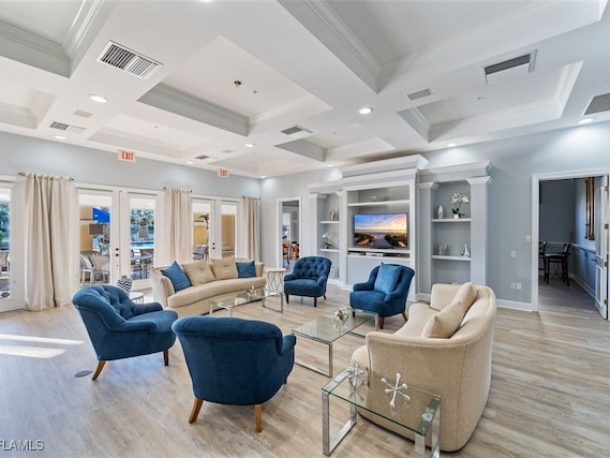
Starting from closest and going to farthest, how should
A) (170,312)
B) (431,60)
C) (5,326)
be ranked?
1. (431,60)
2. (170,312)
3. (5,326)

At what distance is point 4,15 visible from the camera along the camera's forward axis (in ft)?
8.71

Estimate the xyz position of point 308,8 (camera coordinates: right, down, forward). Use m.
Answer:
(0.03, -1.73, 2.25)

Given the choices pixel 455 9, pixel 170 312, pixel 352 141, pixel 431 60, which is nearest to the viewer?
pixel 455 9

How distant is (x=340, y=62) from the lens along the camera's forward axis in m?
2.70

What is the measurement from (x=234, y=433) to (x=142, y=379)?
129 centimetres

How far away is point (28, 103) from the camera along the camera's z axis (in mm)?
4599

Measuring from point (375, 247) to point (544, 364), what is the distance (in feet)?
11.7

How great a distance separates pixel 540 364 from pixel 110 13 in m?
5.04

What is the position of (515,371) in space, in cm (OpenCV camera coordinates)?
(211, 143, 283)

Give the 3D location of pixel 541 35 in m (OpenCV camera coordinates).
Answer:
(1.96, -1.60, 2.33)

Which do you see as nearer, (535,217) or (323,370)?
(323,370)

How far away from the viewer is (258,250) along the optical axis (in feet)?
29.4

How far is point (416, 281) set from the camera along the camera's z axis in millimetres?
5637

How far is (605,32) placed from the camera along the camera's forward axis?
226 centimetres

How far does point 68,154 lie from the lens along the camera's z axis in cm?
563

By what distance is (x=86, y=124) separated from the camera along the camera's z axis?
4541 mm

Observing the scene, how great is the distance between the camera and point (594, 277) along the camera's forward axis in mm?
5538

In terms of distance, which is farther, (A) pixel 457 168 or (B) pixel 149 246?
(B) pixel 149 246

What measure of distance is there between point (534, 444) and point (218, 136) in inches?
211

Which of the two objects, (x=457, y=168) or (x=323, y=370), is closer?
(x=323, y=370)

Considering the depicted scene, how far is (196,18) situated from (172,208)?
5.45 meters

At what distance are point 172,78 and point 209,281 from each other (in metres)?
3.30
